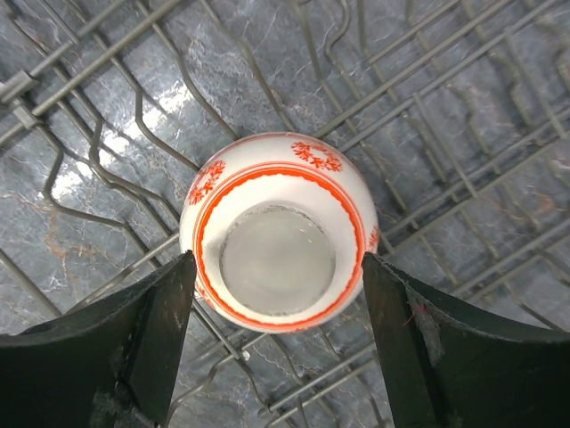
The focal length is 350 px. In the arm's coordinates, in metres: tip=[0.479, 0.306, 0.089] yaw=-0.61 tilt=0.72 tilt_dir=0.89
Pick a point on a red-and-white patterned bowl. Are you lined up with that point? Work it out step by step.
Red-and-white patterned bowl: pixel (280, 222)
Going straight down, the gripper lands at: (278, 263)
Error right in the image ~ 0.000 m
Error up in the image ~ 0.019 m
Image right, in the arm's axes = (cos(yaw), sin(yaw)) = (cos(-0.61), sin(-0.61)) = (0.820, -0.573)
Image up, in the arm's axes = (-sin(yaw), cos(yaw)) = (0.573, 0.820)
Move = error right * image right + error up * image up = 0.000 * (0.820, -0.573) + 0.019 * (0.573, 0.820) = (0.011, 0.016) m
New position = tip + move = (0.479, 0.306) + (0.011, 0.016) = (0.490, 0.322) m
Length of the move = sqrt(0.011**2 + 0.016**2) = 0.019 m
Lined up (within 0.02 m)? 0.019 < 0.02, so yes
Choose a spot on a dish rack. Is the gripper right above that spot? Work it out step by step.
Dish rack: pixel (442, 95)
Going straight down, the gripper lands at: (278, 263)
Error right in the image ~ 0.100 m
Error up in the image ~ 0.081 m
Image right, in the arm's axes = (cos(yaw), sin(yaw)) = (cos(-0.61), sin(-0.61)) = (0.820, -0.573)
Image up, in the arm's axes = (-sin(yaw), cos(yaw)) = (0.573, 0.820)
Move = error right * image right + error up * image up = 0.100 * (0.820, -0.573) + 0.081 * (0.573, 0.820) = (0.128, 0.009) m
New position = tip + move = (0.479, 0.306) + (0.128, 0.009) = (0.607, 0.315) m
Length of the move = sqrt(0.128**2 + 0.009**2) = 0.128 m
Lined up (within 0.02 m)? 0.128 >= 0.02, so no
